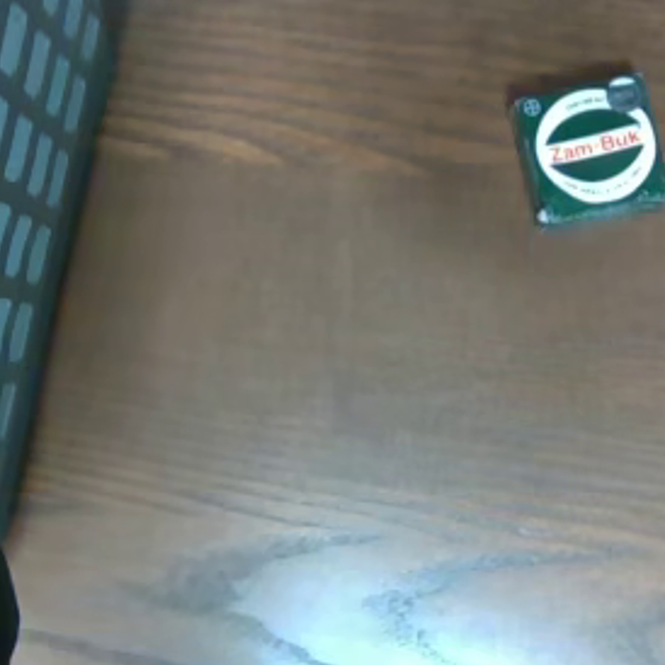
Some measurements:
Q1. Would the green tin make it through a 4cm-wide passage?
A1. no

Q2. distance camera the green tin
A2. around 37.6cm

